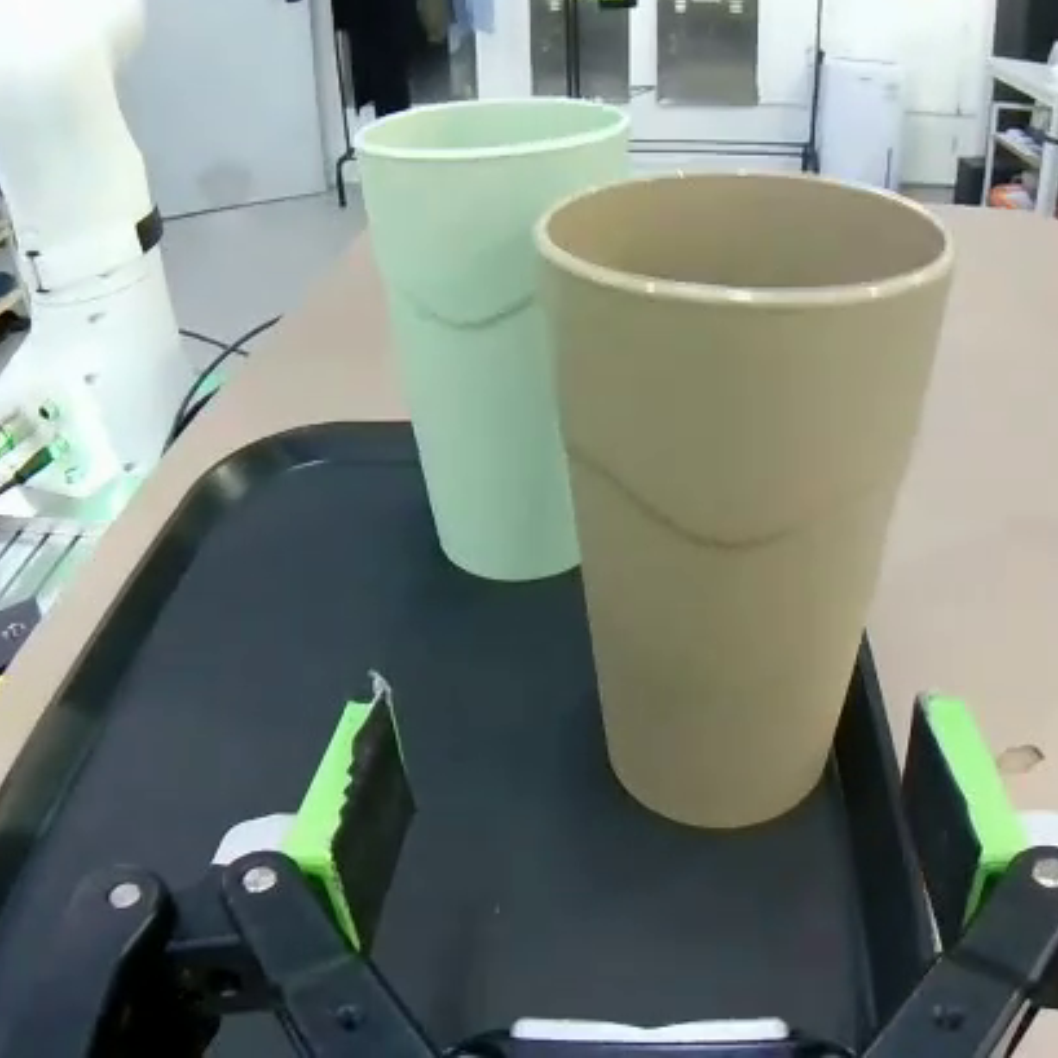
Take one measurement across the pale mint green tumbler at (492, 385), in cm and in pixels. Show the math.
Actual size ≈ 16.9 cm
Edges: (492, 102), (492, 578)
Size in the image = 578 - 102 = 476 px
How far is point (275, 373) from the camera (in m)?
0.478
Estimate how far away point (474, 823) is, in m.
0.240
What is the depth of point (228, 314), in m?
2.782
